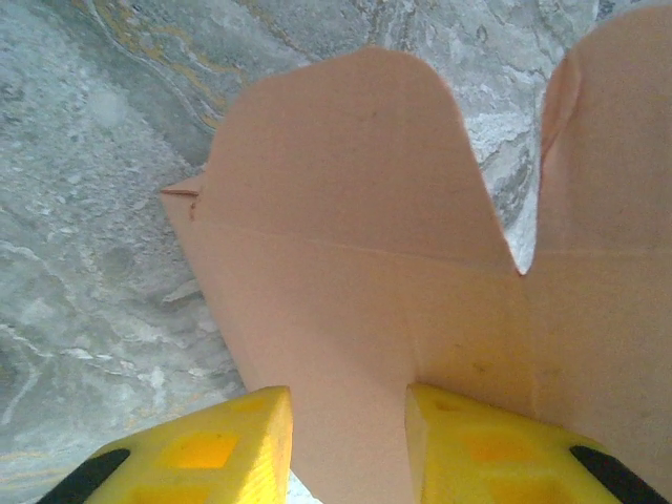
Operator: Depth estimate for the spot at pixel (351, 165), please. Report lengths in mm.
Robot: 82 mm.
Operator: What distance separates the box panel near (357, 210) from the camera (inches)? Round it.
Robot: 3 in.
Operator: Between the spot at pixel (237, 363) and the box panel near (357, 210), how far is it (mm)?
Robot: 131 mm.
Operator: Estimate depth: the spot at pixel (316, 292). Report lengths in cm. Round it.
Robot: 10 cm.
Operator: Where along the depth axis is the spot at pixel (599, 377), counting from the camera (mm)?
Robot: 61 mm.
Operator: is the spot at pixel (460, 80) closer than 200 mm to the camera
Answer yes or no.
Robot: No.
